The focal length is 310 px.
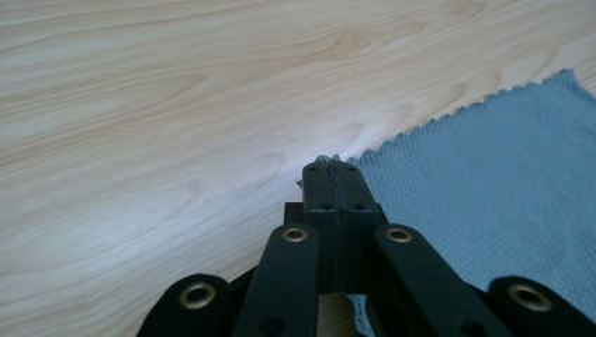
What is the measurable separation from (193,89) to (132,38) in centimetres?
5.1

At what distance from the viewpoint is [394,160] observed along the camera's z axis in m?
0.161

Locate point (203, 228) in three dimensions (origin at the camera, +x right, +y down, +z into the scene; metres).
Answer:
(-0.041, 0.026, 0.133)

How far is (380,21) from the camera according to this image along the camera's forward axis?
0.215m

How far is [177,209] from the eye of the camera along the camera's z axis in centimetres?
13.5

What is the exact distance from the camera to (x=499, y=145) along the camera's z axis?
0.176 meters

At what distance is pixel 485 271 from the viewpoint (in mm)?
125

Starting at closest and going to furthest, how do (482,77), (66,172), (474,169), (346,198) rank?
(346,198)
(66,172)
(474,169)
(482,77)

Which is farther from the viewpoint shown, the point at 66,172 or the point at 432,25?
the point at 432,25

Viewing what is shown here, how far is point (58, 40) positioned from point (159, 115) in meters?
0.076

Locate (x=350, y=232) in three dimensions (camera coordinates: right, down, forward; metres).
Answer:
(0.014, 0.017, 0.080)

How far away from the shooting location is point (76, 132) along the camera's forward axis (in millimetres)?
144

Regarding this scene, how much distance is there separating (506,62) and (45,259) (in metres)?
0.289

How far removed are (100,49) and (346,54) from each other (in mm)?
143

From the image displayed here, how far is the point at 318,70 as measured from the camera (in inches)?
7.27

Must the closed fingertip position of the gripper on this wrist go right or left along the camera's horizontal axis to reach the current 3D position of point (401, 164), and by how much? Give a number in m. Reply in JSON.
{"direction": "right", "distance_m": 0.044}

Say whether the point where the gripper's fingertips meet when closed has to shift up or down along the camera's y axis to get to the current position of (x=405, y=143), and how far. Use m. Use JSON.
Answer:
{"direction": "up", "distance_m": 0.021}

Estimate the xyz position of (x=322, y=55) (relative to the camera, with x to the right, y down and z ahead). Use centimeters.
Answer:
(1.5, -7.1, 19.1)

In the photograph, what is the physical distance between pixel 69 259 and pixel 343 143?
132 millimetres

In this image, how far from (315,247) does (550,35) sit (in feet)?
0.944

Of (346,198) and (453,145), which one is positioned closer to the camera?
(346,198)

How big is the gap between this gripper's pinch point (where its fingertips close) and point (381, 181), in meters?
0.047

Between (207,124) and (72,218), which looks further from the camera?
(207,124)

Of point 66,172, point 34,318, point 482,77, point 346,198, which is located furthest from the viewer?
point 482,77

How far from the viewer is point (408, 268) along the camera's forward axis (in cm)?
6.1

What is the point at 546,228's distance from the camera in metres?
0.147

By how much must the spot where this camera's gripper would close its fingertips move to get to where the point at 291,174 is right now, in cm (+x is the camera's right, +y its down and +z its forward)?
(-1.3, -0.5, 3.7)
